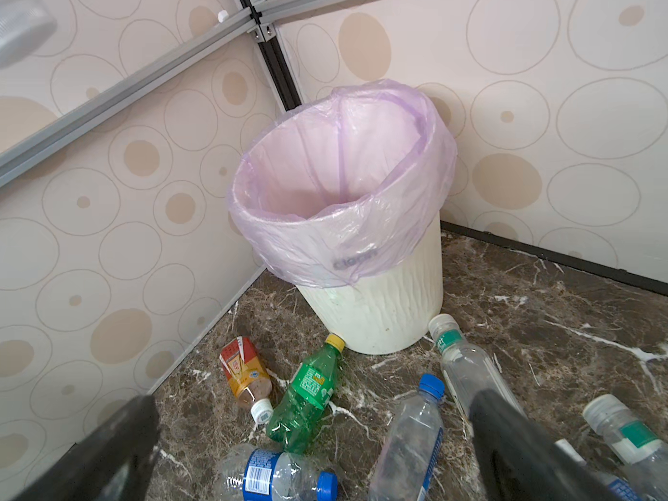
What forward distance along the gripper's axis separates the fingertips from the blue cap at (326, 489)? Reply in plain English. The gripper's remaining advance to be level with the blue cap at (326, 489) is 0.148 metres.
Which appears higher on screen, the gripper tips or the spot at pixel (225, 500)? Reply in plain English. The gripper tips are higher in the photo.
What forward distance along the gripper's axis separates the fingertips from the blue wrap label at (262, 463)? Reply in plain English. The gripper's remaining advance to be level with the blue wrap label at (262, 463) is 0.178 metres.
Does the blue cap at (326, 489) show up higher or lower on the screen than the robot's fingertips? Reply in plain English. In the camera image, the blue cap at (326, 489) appears lower than the robot's fingertips.
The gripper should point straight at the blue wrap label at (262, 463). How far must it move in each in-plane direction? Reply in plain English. The horizontal and vertical correction to target the blue wrap label at (262, 463) is 0.063 metres left and 0.352 metres down.
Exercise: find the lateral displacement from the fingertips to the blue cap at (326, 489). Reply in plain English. In the left-right direction, the blue cap at (326, 489) is displaced from the claw by 0.017 metres right.
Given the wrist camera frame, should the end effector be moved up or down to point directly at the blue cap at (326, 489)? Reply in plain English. For the fingers to point right at the blue cap at (326, 489), the wrist-cam view says move down.
